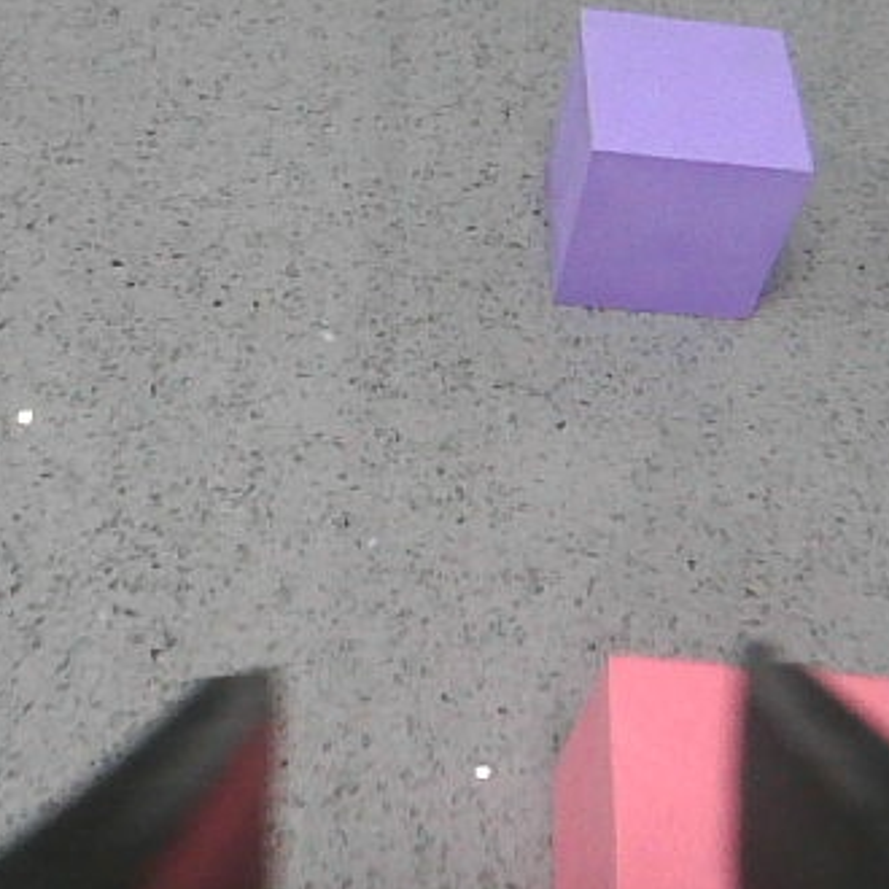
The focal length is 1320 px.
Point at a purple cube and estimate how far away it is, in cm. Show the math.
Position in the image: (682, 154)
Edges: (666, 310), (695, 24)
Span in the image = √((695 - 666)² + (310 - 24)²) = 287 px
Physical span ≈ 8.3 cm
Depth = focal length · physical span / span in the image = 1320 · 8.3 / 287 = 38.2 cm
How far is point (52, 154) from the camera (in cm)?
40.2
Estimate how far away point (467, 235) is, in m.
0.406
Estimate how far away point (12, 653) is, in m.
0.304
